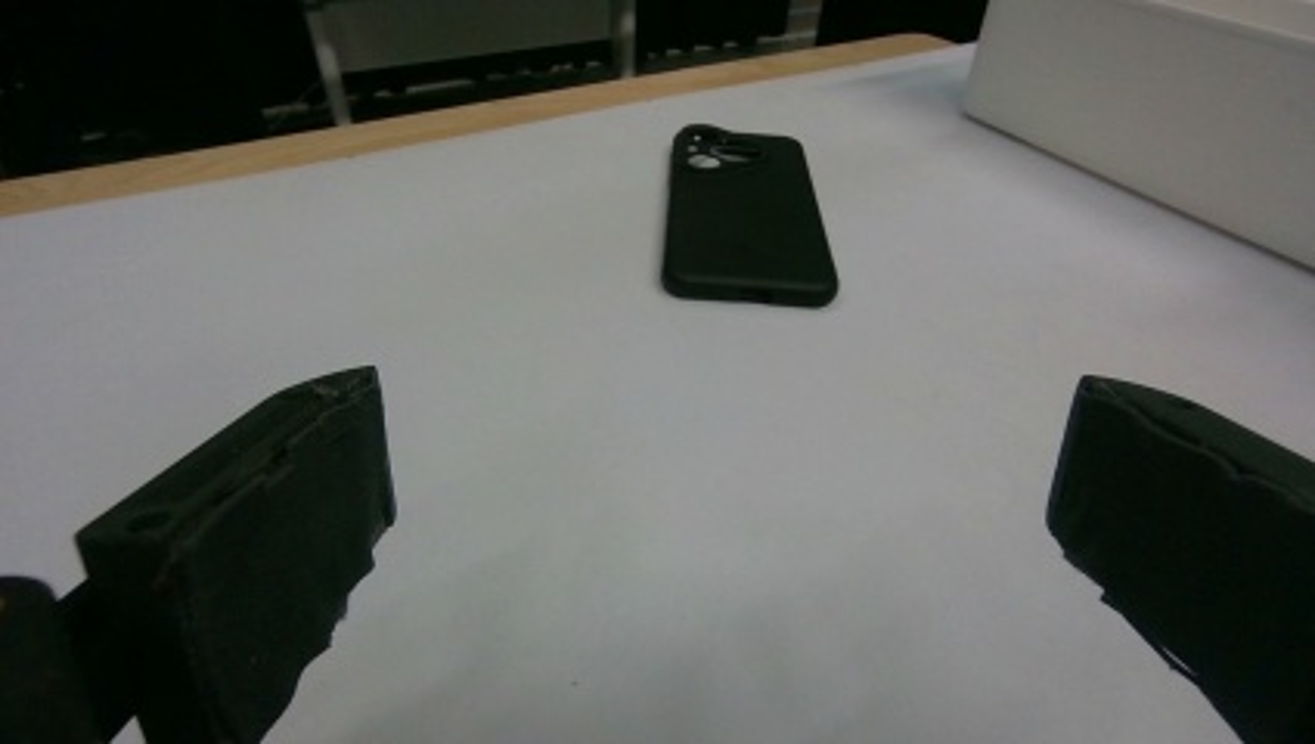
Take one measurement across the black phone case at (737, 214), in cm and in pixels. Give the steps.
Physical size ≈ 7.6 cm
Opposite edges: (667, 209), (821, 221)
Apparent size = √((821 − 667)² + (221 − 209)²) = 154 px
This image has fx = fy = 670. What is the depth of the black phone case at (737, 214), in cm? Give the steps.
Depth = focal length × physical size / apparent size = 670 × 7.6 / 154 = 33.1 cm
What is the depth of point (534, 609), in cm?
18.0
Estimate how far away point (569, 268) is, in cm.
30.2
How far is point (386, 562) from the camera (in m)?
0.187
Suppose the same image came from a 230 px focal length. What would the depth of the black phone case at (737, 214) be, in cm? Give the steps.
Depth = focal length × physical size / apparent size = 230 × 7.6 / 154 = 11.4 cm
